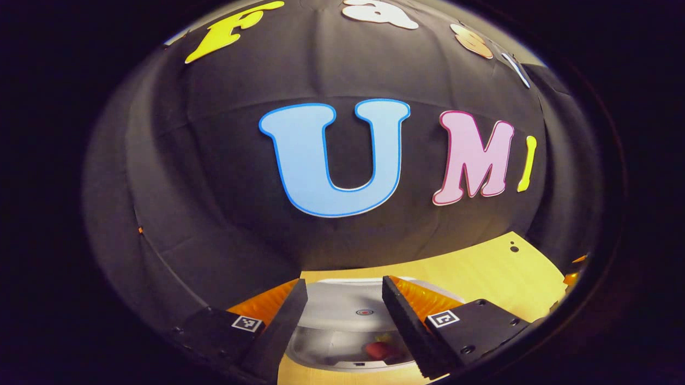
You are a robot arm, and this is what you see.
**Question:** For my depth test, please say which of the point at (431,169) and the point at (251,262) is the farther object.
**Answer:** The point at (251,262)

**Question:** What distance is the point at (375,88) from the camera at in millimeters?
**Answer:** 335 mm

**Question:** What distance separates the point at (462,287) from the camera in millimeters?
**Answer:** 431 mm

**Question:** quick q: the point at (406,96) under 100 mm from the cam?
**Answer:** Nope

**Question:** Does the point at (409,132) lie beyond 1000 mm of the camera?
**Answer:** Nope

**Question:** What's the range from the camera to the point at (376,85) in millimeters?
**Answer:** 332 mm

